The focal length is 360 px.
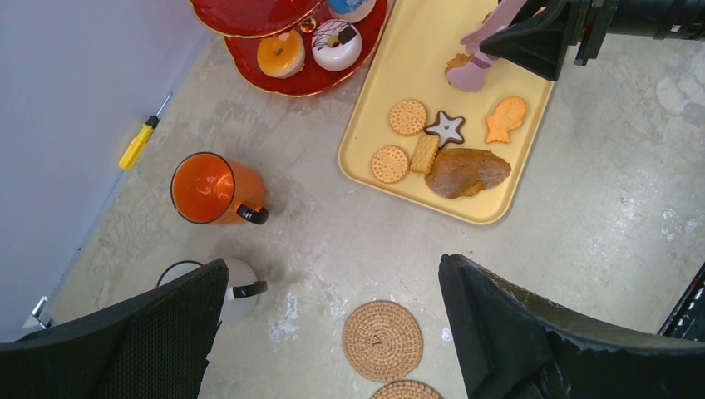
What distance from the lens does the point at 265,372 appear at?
47.4 centimetres

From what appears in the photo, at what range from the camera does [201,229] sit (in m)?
0.516

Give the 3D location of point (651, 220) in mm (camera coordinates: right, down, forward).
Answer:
(328, 20, 394)

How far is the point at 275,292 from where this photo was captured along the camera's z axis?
482 mm

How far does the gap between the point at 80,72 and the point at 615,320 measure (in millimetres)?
712

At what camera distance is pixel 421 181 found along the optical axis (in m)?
0.452

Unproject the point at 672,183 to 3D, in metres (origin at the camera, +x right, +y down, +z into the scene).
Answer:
(0.351, -0.022, 0.393)

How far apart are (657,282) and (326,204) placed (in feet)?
1.281

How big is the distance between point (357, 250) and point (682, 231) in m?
0.366

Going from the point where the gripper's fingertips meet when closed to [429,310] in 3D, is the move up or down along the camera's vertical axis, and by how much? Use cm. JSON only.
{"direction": "down", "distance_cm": 10.7}

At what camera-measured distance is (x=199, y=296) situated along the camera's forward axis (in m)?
0.118

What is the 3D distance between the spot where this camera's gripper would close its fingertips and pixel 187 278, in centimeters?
5.8

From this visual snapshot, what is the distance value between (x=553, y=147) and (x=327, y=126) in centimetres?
28.4

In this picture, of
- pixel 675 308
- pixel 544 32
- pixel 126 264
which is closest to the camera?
pixel 544 32

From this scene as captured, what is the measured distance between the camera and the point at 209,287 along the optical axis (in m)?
0.127

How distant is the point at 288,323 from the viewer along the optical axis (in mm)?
474

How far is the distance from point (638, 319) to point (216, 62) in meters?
0.642

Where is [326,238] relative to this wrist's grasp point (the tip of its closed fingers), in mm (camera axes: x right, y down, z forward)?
(-34, 23, 326)

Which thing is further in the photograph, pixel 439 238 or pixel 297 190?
pixel 297 190

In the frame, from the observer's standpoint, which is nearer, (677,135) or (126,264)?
(677,135)

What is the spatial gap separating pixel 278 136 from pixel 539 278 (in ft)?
1.255

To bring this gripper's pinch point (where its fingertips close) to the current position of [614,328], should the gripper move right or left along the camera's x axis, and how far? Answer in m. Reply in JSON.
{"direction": "right", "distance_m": 0.062}

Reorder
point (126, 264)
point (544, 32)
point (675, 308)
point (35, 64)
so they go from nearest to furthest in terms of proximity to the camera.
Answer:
1. point (544, 32)
2. point (675, 308)
3. point (35, 64)
4. point (126, 264)

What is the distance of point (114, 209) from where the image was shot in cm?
55.4

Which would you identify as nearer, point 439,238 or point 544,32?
point 544,32

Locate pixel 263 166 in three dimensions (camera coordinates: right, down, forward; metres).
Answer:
(-0.133, -0.051, 0.505)

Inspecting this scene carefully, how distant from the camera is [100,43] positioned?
0.455m
